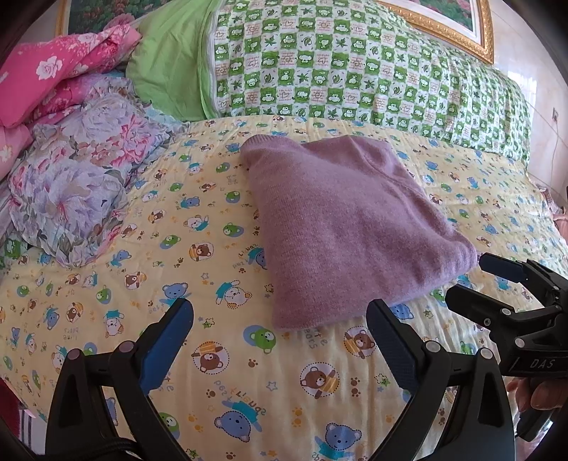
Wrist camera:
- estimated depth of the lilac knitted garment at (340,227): 19.9 cm.
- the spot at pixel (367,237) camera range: 19.7 cm.
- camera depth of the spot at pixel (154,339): 7.1 cm.
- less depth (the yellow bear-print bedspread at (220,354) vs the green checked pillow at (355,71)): The yellow bear-print bedspread.
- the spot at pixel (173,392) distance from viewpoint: 13.2 cm.
